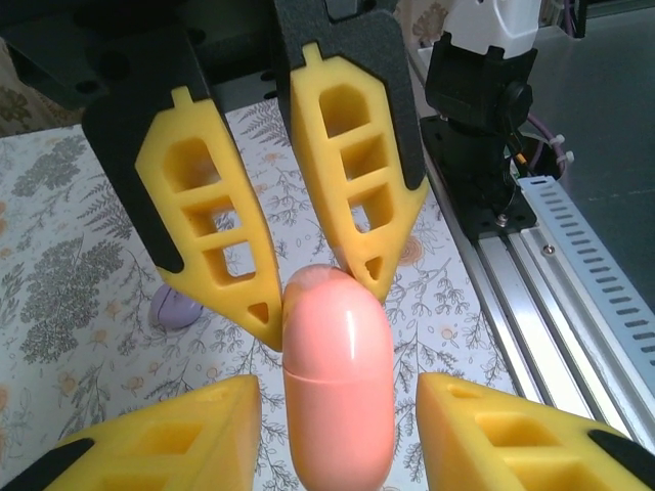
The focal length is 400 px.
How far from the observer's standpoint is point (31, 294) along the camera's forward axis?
41.5 centimetres

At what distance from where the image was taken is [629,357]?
1.007ft

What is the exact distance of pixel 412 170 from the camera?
0.310ft

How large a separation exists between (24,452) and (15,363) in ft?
0.292

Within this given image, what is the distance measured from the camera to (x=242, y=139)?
541 mm

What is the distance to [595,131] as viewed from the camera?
477mm

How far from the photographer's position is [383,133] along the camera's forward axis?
9.1 cm

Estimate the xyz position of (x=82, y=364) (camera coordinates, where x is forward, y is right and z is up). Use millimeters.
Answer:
(357, -225, -107)

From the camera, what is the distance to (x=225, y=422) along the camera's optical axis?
0.224 feet

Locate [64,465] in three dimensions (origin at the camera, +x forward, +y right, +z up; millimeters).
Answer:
(57, -38, -31)

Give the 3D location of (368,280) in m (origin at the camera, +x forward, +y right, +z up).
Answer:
(0.101, 0.010, -0.009)

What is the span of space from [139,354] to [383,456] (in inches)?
13.30

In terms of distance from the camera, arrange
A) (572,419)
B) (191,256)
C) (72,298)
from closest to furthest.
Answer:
1. (572,419)
2. (191,256)
3. (72,298)

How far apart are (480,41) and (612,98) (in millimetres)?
315

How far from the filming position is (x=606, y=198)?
409mm

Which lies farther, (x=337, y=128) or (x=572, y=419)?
(x=337, y=128)

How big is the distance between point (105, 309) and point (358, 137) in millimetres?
389

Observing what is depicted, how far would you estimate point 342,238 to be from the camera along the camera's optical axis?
0.316 ft

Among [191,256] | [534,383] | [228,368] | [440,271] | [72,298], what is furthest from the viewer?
[72,298]

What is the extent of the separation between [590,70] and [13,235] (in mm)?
788

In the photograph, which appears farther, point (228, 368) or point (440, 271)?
point (440, 271)

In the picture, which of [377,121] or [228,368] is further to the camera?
[228,368]

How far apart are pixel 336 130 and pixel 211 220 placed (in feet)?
0.123
